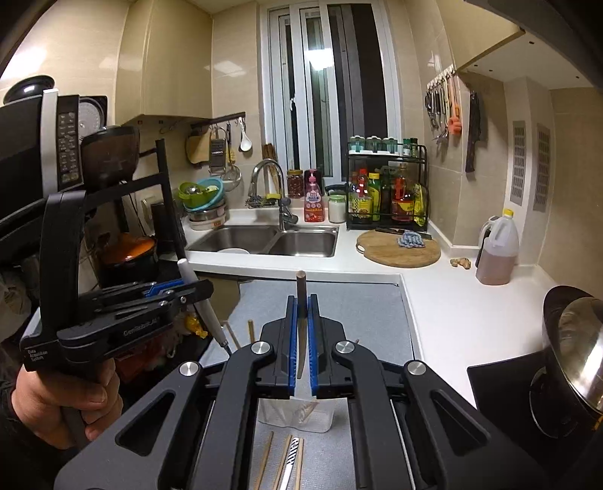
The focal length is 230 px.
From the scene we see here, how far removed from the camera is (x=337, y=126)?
116.6 cm

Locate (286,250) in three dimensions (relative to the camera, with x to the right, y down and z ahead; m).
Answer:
(-0.076, 0.020, 1.169)

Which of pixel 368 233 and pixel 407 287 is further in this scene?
pixel 368 233

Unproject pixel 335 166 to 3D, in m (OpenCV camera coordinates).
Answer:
(0.196, -0.458, 1.260)

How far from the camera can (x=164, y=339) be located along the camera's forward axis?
81.3 cm

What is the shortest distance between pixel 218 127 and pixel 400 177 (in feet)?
3.489

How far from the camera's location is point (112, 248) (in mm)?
625

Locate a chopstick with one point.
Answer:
[301, 320]

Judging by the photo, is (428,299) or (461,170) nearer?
(428,299)

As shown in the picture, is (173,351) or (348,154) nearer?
(173,351)

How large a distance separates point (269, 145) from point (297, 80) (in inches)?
17.45

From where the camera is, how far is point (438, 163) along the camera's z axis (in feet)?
2.724

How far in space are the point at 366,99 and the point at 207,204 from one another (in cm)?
105.6

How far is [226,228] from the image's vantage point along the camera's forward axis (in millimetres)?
1302

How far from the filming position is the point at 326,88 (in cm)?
109.0

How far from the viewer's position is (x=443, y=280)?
63.7cm

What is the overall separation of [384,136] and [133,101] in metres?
1.270

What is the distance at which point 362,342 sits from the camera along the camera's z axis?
51.7 cm
